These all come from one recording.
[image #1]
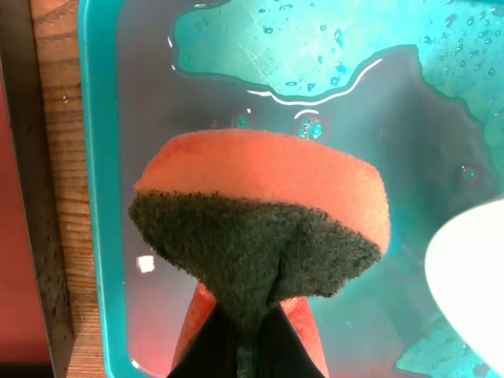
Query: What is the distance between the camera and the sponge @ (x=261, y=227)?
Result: 2.9 inches
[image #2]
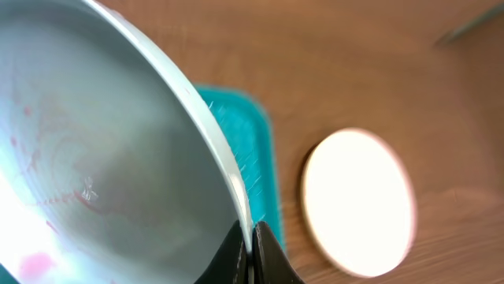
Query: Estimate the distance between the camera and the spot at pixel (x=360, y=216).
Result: 13.8 inches
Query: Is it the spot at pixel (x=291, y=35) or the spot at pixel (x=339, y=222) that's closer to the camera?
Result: the spot at pixel (x=339, y=222)
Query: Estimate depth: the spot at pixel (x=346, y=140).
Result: 14.5 inches
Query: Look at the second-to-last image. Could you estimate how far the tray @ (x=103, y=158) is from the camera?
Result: 7.1 inches
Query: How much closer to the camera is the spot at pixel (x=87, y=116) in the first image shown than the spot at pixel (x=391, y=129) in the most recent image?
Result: 10.9 inches
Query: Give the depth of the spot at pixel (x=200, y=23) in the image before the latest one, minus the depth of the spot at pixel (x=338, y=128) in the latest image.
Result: -8.8 inches
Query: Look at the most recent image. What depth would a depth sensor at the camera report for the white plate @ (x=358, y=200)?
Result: 14.0 inches
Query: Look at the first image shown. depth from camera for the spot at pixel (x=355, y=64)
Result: 7.1 inches
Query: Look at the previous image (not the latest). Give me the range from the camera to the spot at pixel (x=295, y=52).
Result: 6.9 inches
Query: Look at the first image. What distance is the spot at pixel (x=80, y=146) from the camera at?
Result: 7.3 inches
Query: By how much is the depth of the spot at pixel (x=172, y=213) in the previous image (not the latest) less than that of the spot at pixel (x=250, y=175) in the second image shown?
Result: 8.7 inches
